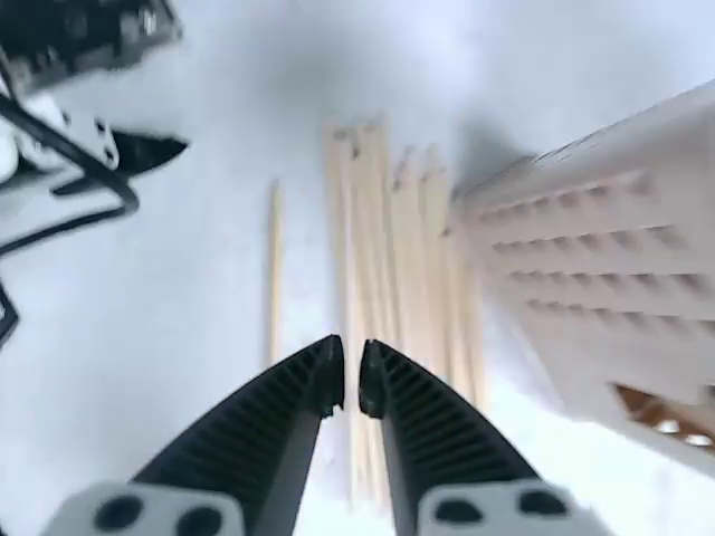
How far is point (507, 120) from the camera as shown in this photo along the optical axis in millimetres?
279

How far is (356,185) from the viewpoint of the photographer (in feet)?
0.859

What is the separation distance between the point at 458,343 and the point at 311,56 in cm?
16.9

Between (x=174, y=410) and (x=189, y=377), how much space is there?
1.7cm

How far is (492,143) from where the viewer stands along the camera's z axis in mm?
277

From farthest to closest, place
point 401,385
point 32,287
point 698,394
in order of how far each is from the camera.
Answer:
1. point 32,287
2. point 698,394
3. point 401,385

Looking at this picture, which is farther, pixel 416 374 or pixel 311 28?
pixel 311 28

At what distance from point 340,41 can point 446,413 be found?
0.222m

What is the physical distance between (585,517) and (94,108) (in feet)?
0.862

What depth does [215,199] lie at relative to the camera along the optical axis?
0.252 metres

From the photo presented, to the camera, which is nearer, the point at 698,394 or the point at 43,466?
the point at 698,394

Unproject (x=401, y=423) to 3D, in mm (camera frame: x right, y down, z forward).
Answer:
(7, 31, 99)

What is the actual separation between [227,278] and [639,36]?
10.69 inches

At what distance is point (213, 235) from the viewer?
0.252 meters

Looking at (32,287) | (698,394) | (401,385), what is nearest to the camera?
(401,385)

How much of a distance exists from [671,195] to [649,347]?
6.7 centimetres

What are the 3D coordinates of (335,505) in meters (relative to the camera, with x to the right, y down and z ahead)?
(-0.017, 0.123, 0.262)

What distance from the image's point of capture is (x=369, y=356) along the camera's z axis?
12.6 cm

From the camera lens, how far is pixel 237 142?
25.5cm

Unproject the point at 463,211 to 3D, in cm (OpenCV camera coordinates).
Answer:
(5.0, -3.0, 26.7)

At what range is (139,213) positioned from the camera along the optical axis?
246 millimetres

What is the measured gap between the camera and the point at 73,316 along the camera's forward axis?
241 millimetres

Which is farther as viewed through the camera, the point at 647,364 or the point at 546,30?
the point at 546,30
